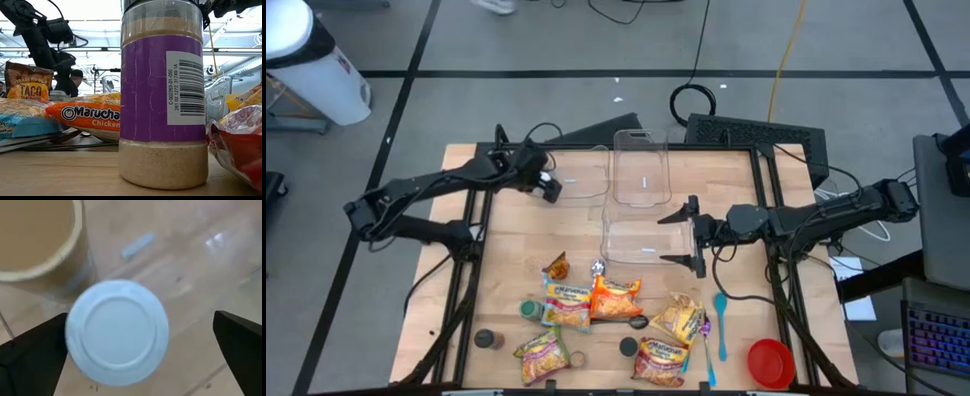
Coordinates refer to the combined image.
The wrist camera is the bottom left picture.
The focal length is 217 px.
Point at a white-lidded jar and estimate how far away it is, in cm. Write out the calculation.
Position in the image: (116, 330)
Edges: (114, 385), (119, 280)
Span in the image = √((119 - 114)² + (385 - 280)²) = 105 px
True span ≈ 3.8 cm
Depth = focal length × true span / span in the image = 217 × 3.8 / 105 = 7.9 cm
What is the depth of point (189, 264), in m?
0.210
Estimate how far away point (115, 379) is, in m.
0.076
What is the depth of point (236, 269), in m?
0.213
